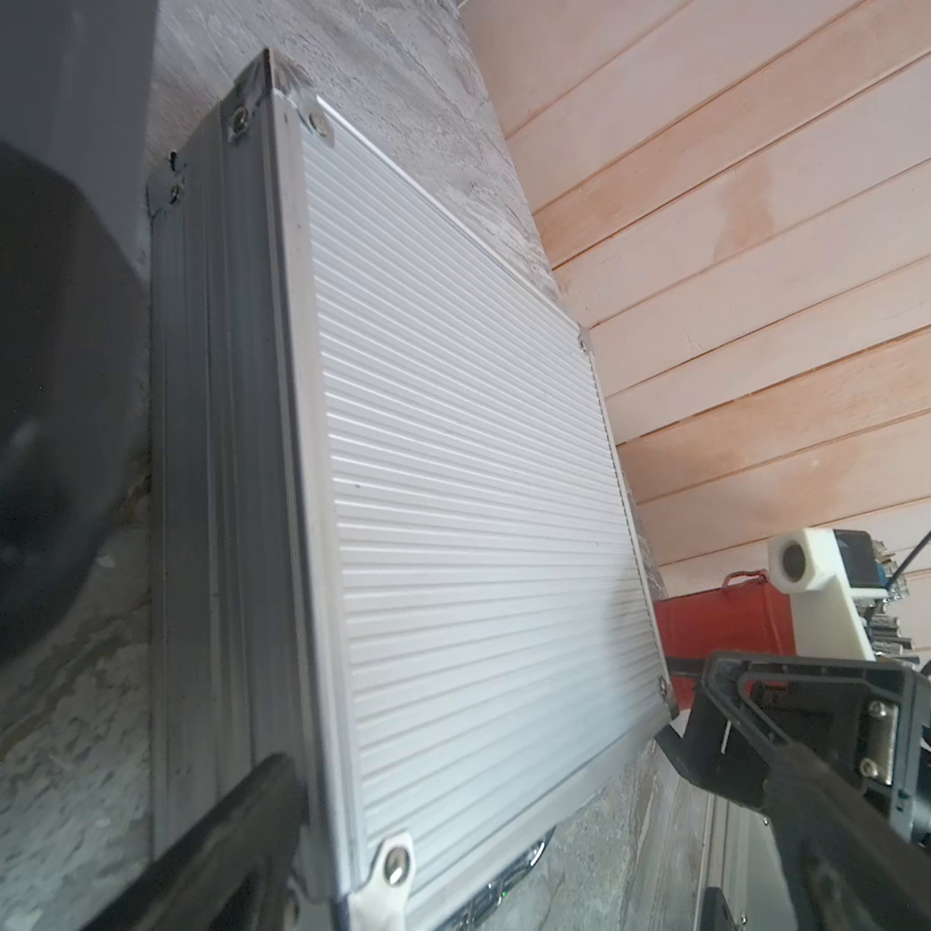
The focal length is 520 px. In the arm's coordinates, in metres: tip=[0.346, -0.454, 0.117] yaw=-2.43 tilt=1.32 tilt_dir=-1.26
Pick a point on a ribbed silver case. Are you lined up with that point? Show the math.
Ribbed silver case: at (403, 615)
Spot straight below the gripper: (405, 788)
Offset right in the image ≈ -0.009 m
Offset up in the image ≈ 0.032 m
Image right, in the arm's axes = (cos(yaw), sin(yaw)) = (cos(-2.43), sin(-2.43)) = (-0.757, -0.653)
Image up, in the arm's axes = (-sin(yaw), cos(yaw)) = (0.653, -0.757)
Move = offset right × image right + offset up × image up = -0.009 × (-0.757, -0.653) + 0.032 × (0.653, -0.757) = (0.028, -0.018) m
Goal = tip + move = (0.346, -0.454) + (0.028, -0.018) = (0.374, -0.472) m
Distance to move = √(0.028² + (-0.018)²) = 0.033 m
Lined up (within 0.02 m)? 0.033 ≥ 0.02, so no
